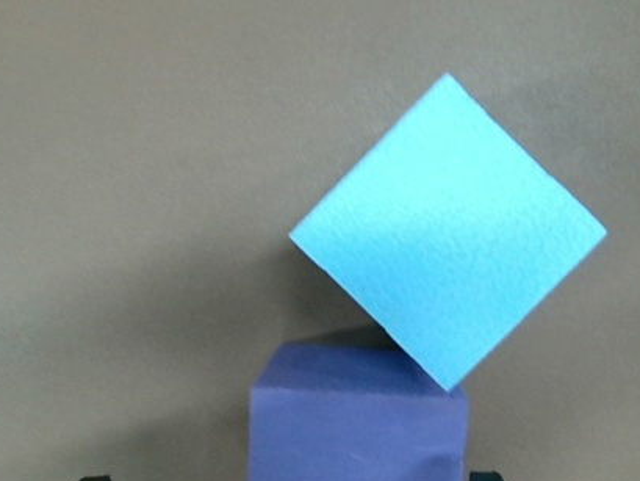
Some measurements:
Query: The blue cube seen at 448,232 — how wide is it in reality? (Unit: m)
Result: 0.058 metres
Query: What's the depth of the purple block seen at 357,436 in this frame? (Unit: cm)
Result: 16.5 centimetres
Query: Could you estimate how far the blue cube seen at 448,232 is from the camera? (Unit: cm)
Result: 15.6 centimetres
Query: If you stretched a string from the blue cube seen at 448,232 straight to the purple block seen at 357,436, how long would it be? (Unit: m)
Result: 0.060 metres
